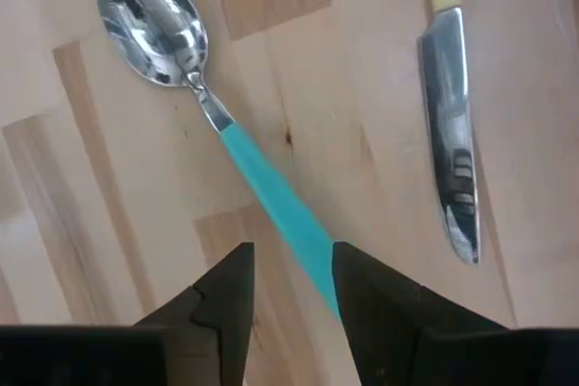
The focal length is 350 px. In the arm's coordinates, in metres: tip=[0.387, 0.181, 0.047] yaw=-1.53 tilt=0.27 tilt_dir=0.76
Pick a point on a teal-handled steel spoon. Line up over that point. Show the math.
Teal-handled steel spoon: pixel (239, 151)
Where the gripper would land: (302, 224)
Offset right in the image ≈ -0.027 m
Offset up in the image ≈ 0.030 m
Image right, in the arm's axes = (cos(yaw), sin(yaw)) = (cos(-1.53), sin(-1.53)) = (0.041, -0.999)
Image up, in the arm's axes = (-sin(yaw), cos(yaw)) = (0.999, 0.041)
Move = offset right * image right + offset up * image up = -0.027 * (0.041, -0.999) + 0.030 * (0.999, 0.041) = (0.029, 0.028) m
Goal = tip + move = (0.387, 0.181) + (0.029, 0.028) = (0.416, 0.209) m
Length of the move = sqrt(0.029^2 + 0.028^2) = 0.040 m
Lined up already (within 0.02 m)? 0.040 >= 0.02, so no
